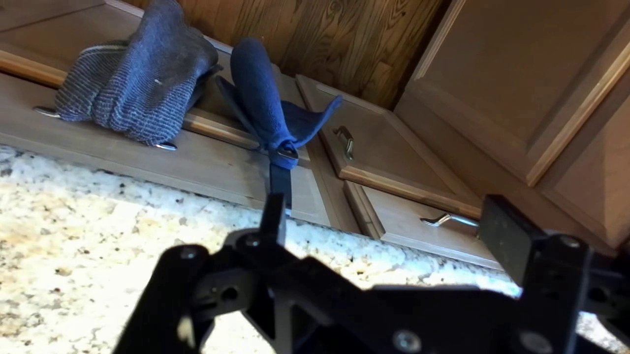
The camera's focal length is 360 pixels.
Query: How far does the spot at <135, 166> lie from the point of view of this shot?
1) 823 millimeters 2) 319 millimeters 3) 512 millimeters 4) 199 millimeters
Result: 2
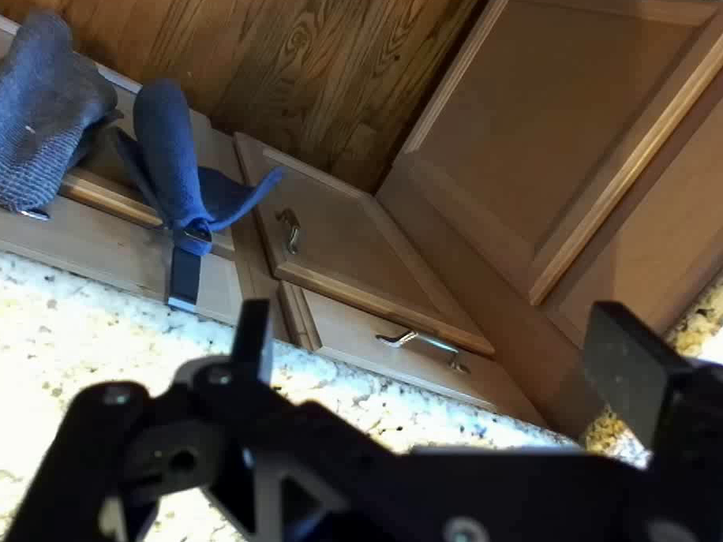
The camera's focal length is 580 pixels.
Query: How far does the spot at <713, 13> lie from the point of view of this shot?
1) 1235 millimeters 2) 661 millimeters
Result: 2
